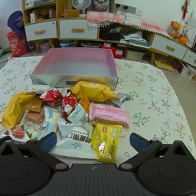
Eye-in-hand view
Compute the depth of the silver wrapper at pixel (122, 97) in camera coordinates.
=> ~283 millimeters
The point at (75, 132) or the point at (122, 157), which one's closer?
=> The point at (75, 132)
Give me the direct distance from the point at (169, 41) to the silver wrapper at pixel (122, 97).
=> ~1086 millimeters
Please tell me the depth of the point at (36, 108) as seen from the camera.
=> ~225 millimeters
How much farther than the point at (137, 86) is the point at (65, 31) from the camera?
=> ~550 millimeters
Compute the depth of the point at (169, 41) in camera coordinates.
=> ~880 millimeters
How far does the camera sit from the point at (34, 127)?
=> ~223 millimeters
